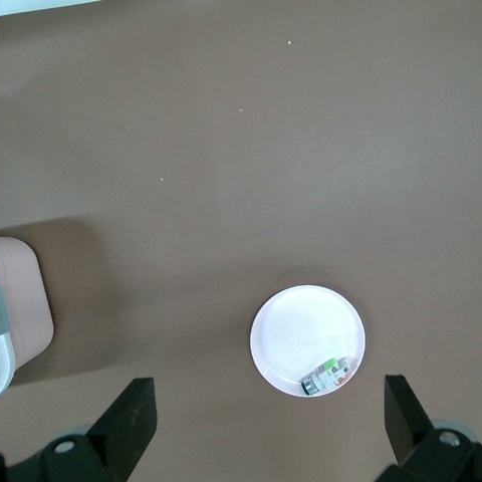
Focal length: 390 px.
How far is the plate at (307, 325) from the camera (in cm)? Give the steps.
Physical size ≈ 18.4 cm
Edge pixels: (250, 341), (365, 341)
Size in the image = 365 - 250 = 115 px
Distance = focal length · physical size / size in the image = 390 · 18.4 / 115 = 62.4 cm
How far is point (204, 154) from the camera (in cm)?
61.7
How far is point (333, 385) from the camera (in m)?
0.621
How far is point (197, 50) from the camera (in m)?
0.604
